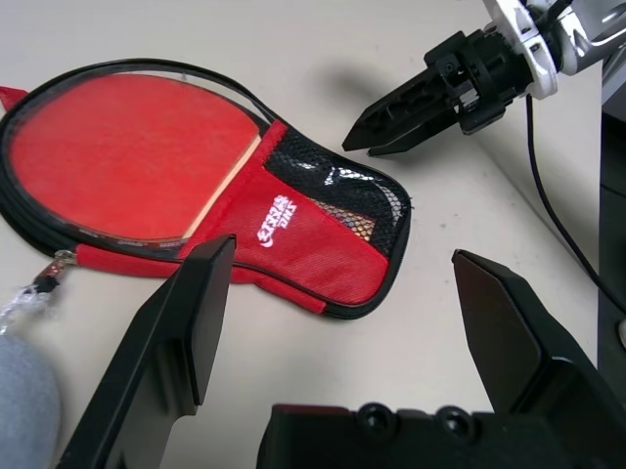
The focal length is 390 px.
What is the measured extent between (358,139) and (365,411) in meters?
0.265

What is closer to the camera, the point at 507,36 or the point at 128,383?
the point at 128,383

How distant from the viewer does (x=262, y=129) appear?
308mm

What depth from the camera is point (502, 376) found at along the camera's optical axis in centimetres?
9.5

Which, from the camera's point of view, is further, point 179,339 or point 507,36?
point 507,36

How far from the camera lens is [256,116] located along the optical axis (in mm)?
316

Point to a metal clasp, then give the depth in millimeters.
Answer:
(50, 272), 220 millimeters

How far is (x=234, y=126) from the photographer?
304 mm

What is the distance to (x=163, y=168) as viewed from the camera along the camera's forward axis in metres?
0.269

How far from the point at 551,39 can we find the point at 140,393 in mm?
296

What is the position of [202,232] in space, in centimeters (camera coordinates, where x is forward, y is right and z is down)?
(24.7, -7.0, -0.3)

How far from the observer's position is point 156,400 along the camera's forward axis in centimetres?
7.6

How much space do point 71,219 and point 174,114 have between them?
0.114 metres

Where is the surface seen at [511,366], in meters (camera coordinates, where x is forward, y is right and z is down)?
(0.091, 0.047, 0.031)

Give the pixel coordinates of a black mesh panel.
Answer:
(343,187)

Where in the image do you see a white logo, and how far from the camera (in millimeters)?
(276,220), 265 millimeters

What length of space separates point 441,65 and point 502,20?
0.144 feet

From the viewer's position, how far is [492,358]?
0.329 ft

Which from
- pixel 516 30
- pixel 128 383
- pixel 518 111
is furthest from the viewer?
pixel 518 111

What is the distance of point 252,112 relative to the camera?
1.042ft
